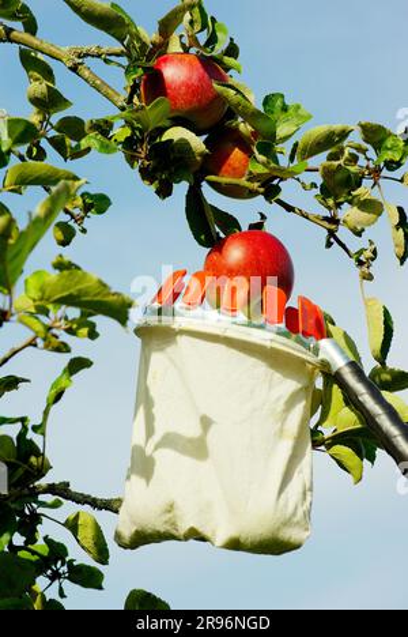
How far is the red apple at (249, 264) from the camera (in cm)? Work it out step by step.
Endpoints: (206, 254), (294, 282)
Actual span ≈ 7.4 cm
Span in the image = √((294 − 206)² + (282 − 254)²) = 92 px
Focal length ≈ 2410 px
Distance = focal length × actual span / span in the image = 2410 × 7.4 / 92 = 193.8 cm
